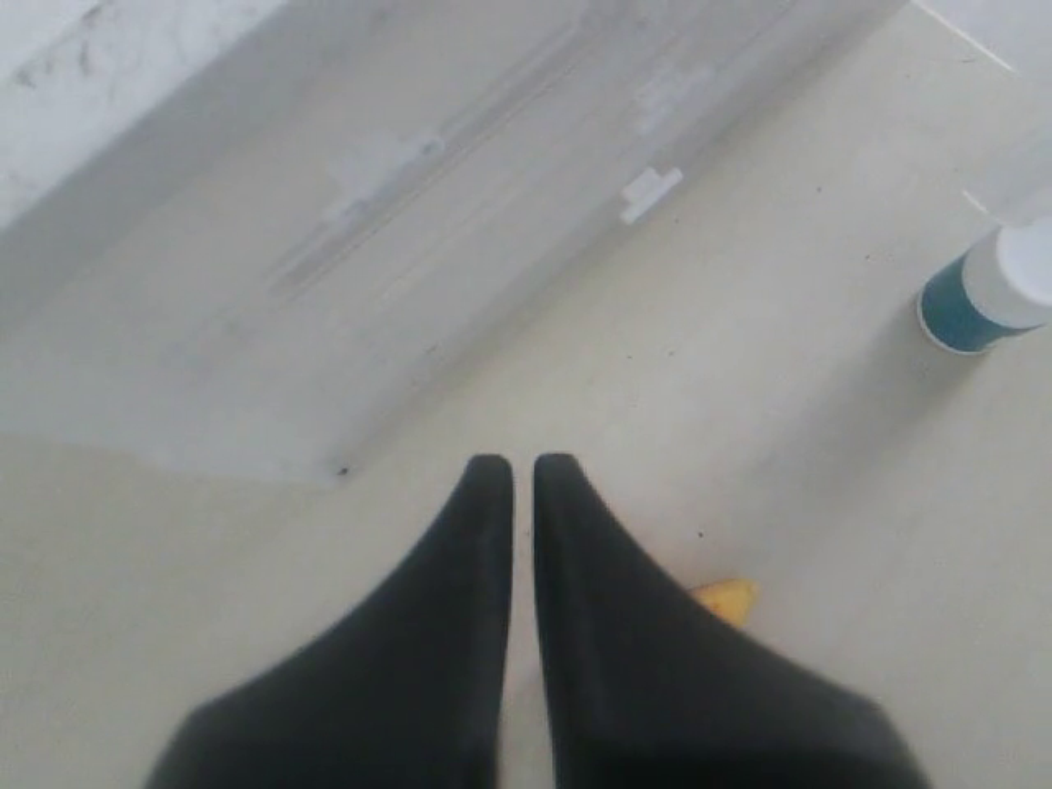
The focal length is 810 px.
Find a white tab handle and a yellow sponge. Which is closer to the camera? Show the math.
White tab handle: pixel (653, 193), depth ≈ 36.0 cm
Yellow sponge: pixel (727, 600), depth ≈ 30.5 cm
Compare the depths: 30.5 < 36.0
Closer: yellow sponge
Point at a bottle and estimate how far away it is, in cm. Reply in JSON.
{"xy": [995, 295], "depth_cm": 27.6}
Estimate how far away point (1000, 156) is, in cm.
34.5
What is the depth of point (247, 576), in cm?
34.1
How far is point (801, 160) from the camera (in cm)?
35.5
